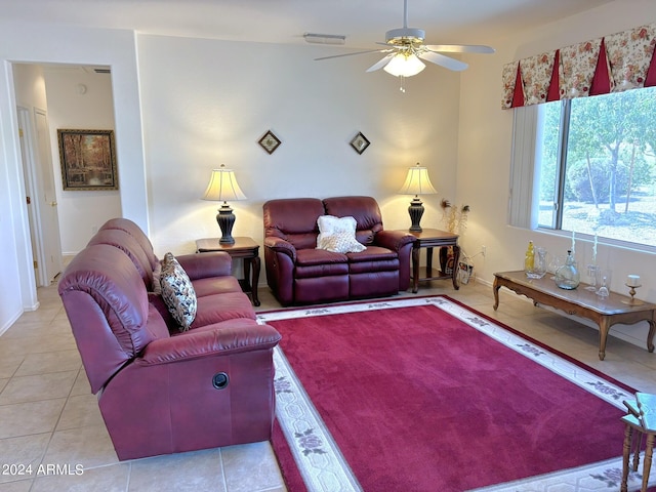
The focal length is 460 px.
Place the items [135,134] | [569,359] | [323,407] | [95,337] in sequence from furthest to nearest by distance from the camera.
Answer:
[135,134]
[569,359]
[323,407]
[95,337]

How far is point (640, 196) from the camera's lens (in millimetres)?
3691

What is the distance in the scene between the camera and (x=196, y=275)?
386 centimetres

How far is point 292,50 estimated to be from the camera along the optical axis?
5.13m

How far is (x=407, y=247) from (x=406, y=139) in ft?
4.96

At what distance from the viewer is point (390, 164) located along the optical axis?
5.68 meters

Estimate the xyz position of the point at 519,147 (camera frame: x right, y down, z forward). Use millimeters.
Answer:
(1972, -1020, 4785)

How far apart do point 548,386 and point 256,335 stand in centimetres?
200

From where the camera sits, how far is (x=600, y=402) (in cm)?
281

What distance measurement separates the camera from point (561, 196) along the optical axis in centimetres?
446

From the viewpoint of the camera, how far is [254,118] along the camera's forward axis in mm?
5141

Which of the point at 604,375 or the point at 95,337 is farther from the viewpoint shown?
the point at 604,375

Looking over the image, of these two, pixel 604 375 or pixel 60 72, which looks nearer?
pixel 604 375

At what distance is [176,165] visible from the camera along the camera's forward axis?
496 centimetres

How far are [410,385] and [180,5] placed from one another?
345 cm

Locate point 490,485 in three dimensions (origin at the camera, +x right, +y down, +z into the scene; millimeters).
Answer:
(739, 1088, 2109)

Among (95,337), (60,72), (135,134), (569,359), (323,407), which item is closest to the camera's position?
(95,337)

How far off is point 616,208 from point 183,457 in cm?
378

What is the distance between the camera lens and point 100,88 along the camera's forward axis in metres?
6.73

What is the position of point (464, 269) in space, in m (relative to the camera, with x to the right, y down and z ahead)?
(1.66, 0.28, 5.61)

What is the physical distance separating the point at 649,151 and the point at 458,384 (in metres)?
2.37

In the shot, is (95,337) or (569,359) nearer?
(95,337)

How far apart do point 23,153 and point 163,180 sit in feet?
5.29
